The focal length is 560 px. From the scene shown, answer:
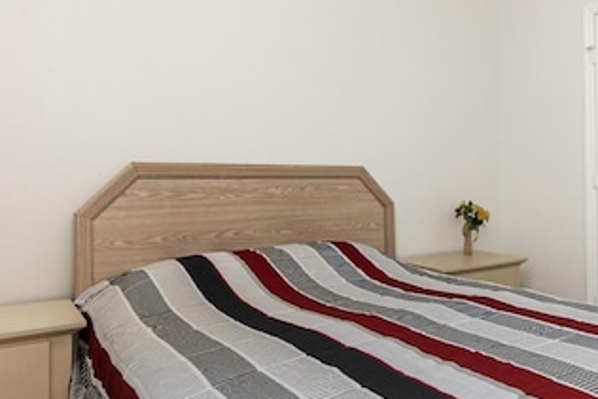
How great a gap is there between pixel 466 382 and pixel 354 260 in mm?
1365

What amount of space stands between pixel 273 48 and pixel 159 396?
6.12 ft

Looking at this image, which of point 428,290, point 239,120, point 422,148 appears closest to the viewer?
point 428,290

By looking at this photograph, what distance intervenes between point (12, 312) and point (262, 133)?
1.21 m

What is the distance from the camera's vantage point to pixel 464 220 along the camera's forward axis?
326cm

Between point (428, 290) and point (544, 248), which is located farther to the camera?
point (544, 248)

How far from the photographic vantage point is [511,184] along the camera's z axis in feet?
11.3

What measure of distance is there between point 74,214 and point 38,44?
0.65 m

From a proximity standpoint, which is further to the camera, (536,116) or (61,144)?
(536,116)

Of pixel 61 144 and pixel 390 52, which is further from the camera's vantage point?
pixel 390 52

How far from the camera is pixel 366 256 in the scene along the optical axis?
2545mm

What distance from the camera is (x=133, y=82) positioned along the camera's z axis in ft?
8.12

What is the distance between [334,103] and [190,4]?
0.82 meters

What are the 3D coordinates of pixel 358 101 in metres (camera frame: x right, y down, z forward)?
(0.33, -0.54, 2.99)

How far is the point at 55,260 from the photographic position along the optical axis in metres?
2.36

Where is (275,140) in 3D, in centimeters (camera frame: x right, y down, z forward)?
(-10, -29, 277)

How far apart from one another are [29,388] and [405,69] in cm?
229

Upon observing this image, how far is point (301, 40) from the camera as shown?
2.83m

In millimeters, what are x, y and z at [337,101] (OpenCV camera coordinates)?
(218, -521, 2931)

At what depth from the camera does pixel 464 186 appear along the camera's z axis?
3362 mm

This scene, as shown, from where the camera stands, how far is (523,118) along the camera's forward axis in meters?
3.34

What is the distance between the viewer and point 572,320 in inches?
60.6

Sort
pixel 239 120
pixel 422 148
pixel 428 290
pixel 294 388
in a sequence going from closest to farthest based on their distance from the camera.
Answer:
pixel 294 388 → pixel 428 290 → pixel 239 120 → pixel 422 148
